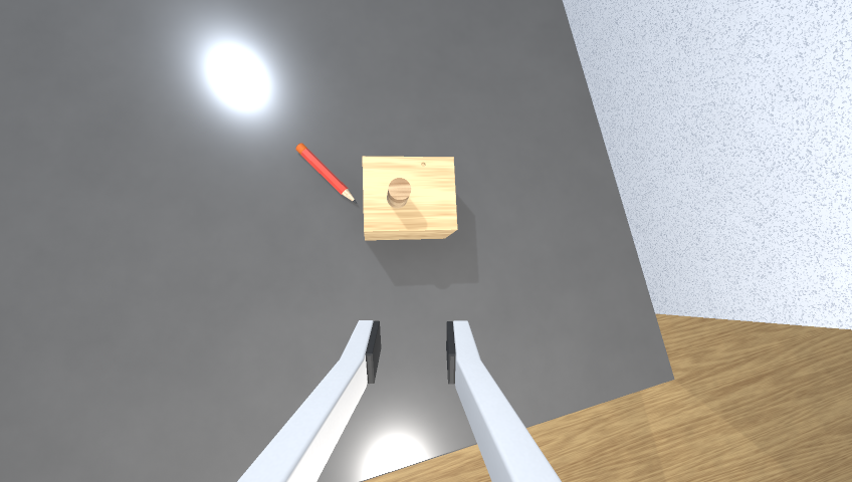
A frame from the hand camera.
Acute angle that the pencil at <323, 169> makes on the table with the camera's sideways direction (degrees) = 44
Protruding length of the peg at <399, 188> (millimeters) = 33
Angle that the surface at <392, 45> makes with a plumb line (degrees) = 90
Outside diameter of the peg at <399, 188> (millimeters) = 19
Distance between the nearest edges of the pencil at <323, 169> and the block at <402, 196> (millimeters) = 7
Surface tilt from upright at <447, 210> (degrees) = 90
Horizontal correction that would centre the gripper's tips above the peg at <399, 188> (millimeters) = 98
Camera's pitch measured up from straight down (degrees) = 11
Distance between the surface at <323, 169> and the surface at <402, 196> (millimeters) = 125
